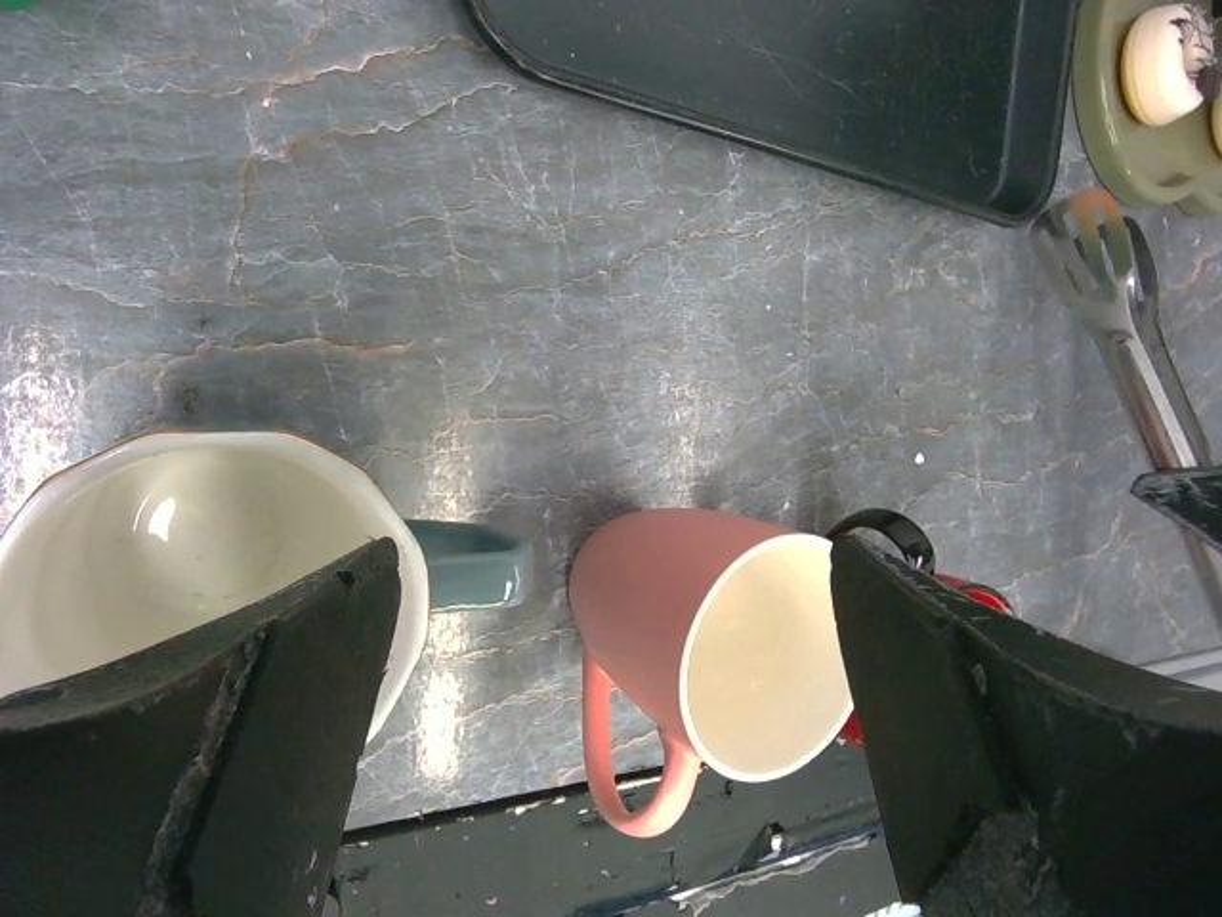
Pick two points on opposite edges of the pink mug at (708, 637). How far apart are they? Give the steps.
Actual span ≈ 9.0 cm
Opposite edges: (697, 511), (721, 774)
Apparent span = √((721 - 697)² + (774 - 511)²) = 264 px
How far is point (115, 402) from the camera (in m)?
0.230
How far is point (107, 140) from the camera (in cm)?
22.2
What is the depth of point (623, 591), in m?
0.265
